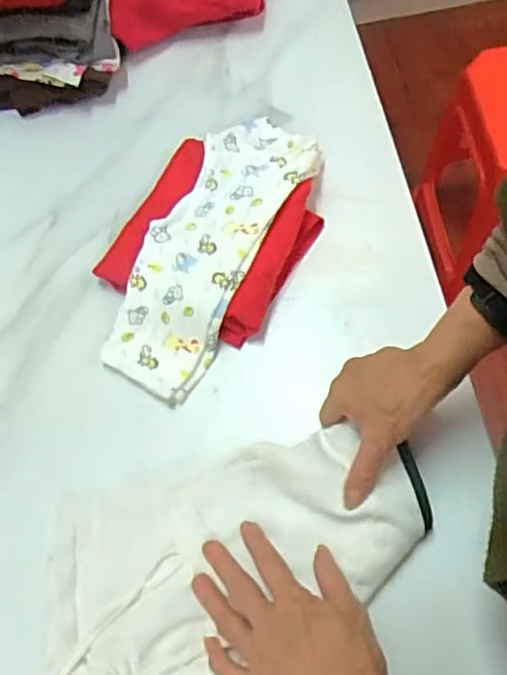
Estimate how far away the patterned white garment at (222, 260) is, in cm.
60.8
